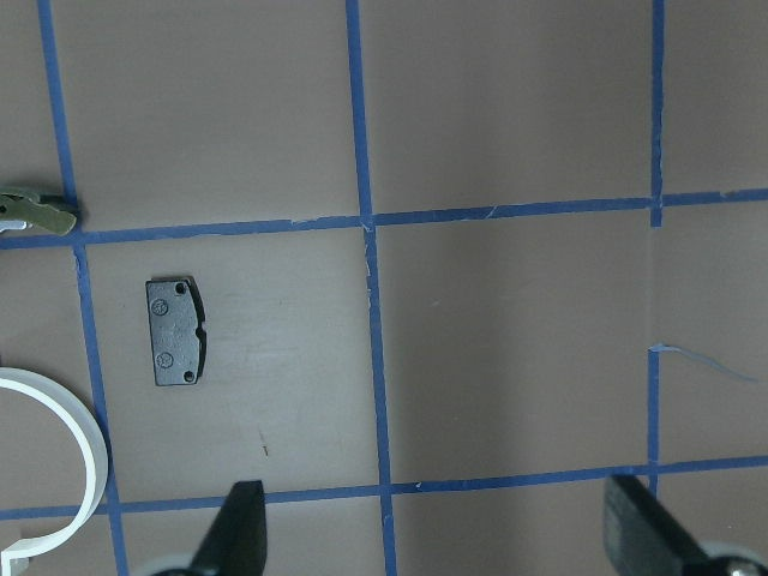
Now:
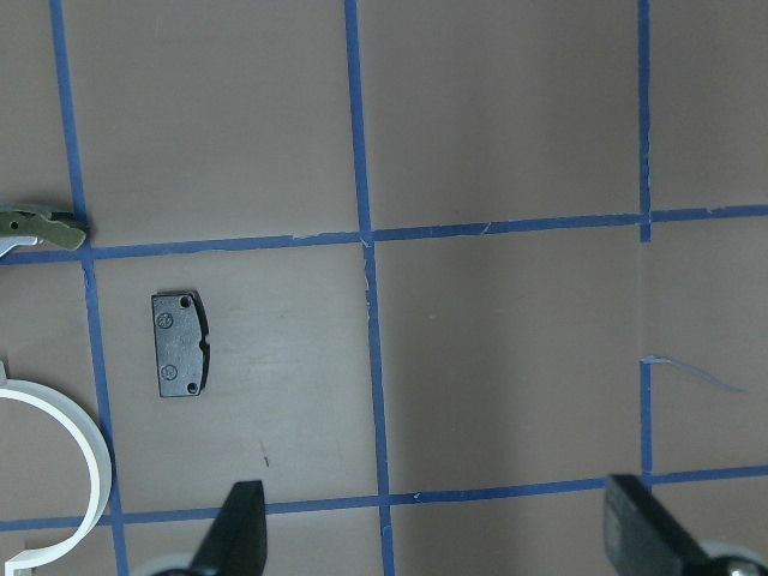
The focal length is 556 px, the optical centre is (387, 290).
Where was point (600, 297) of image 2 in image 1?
[608, 283]
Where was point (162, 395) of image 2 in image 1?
[158, 383]
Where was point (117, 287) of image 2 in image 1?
[109, 273]
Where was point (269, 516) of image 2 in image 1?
[268, 508]
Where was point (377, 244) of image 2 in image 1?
[378, 228]
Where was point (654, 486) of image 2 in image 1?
[661, 476]
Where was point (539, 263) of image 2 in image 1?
[546, 248]
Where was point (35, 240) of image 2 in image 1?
[24, 224]
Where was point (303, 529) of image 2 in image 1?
[302, 519]
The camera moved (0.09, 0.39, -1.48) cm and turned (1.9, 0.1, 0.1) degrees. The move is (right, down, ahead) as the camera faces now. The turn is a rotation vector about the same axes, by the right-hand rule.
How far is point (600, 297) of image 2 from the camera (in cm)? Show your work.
Same point in image 1: (608, 283)
Lens distortion: small
Without the rotation = (608, 283) rotated by (-1.9, -0.1, -0.1) degrees = (607, 301)
Parallax in x = 607 - 600 = 7 px, too small to triangulate
Estimated depth: about 49.1 cm
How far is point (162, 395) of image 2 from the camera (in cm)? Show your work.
Same point in image 1: (158, 383)
Lens distortion: small
Without the rotation = (158, 383) rotated by (-1.9, -0.1, -0.1) degrees = (156, 403)
Parallax in y = 403 - 395 = 8 px, too small to triangulate
Estimated depth: about 47.9 cm
